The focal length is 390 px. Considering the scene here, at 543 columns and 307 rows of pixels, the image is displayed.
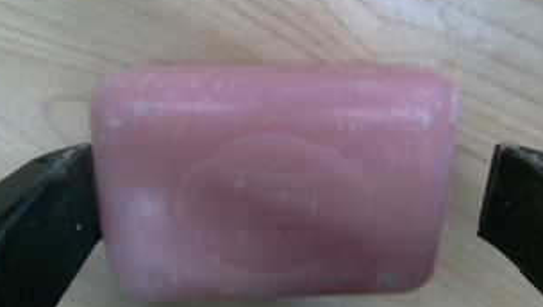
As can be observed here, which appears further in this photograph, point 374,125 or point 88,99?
point 88,99

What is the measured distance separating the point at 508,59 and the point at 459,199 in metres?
0.04

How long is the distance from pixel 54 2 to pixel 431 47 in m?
0.10

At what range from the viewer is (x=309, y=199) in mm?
72

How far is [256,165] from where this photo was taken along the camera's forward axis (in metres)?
0.07

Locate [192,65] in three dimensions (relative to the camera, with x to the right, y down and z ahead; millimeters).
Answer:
(-21, -23, 100)

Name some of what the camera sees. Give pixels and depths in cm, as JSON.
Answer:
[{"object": "pink soap bar", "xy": [275, 181], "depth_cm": 7.1}, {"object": "wooden table", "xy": [249, 4], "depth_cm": 9.6}]

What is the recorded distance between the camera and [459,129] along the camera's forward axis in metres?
0.11

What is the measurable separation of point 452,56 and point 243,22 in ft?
0.18

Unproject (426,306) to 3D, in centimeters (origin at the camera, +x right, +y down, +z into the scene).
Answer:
(5.0, 4.9, 12.7)

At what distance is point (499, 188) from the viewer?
83mm

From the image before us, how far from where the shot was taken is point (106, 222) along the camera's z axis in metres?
0.08

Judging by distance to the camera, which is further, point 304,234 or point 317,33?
point 317,33

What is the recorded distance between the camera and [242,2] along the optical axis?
9.6cm

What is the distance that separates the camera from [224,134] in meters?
0.07

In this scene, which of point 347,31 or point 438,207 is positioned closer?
point 438,207

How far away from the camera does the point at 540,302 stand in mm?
127

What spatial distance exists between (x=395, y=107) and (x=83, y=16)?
0.261 feet
